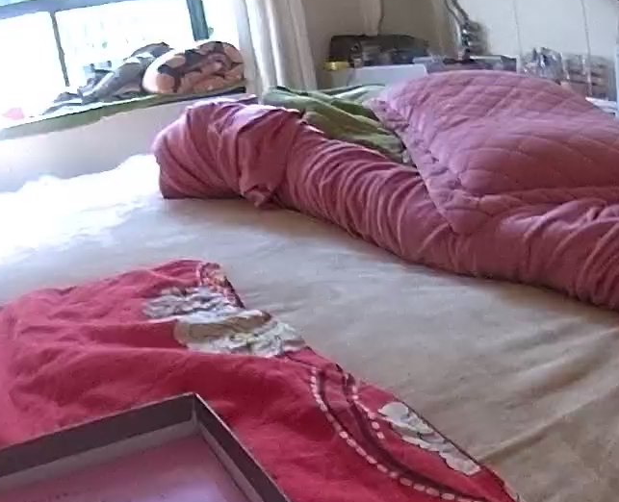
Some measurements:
farther object (the point at 117,327 | the point at 478,119) - the point at 478,119
the point at 126,47 depth value - 350 cm
nearer of the point at 98,349 and the point at 366,37 - the point at 98,349
distance camera to the point at 431,188 - 73 cm
depth at the point at 37,344 - 50 cm
the point at 478,119 / the point at 117,327 distance - 63 cm
